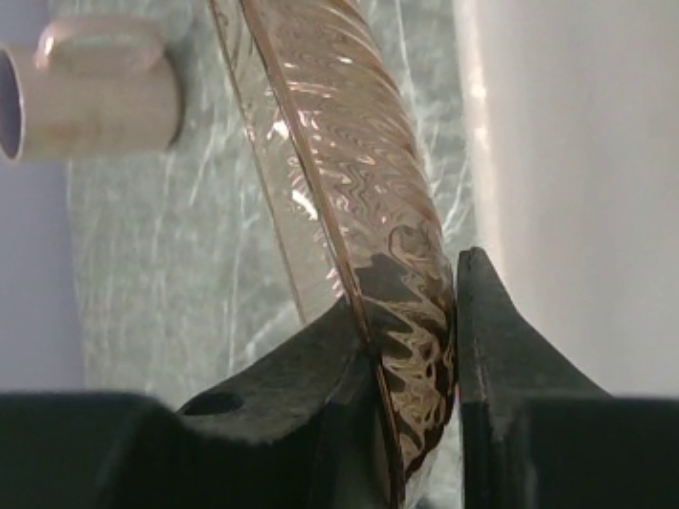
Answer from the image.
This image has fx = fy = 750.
The distance from the camera to the point at (150, 219) is 698 millimeters.
The point at (289, 29) lies at roughly 120 millimeters from the camera.
The point at (322, 408) has a depth from the camera of 75 millimeters.
In this image, the point at (21, 366) is behind the point at (570, 228) by roughly 722 millimeters.
The z-distance from the camera to the point at (408, 490) is 115 millimeters.
The distance from the point at (570, 228) to the point at (408, 490) is 97 millimeters.
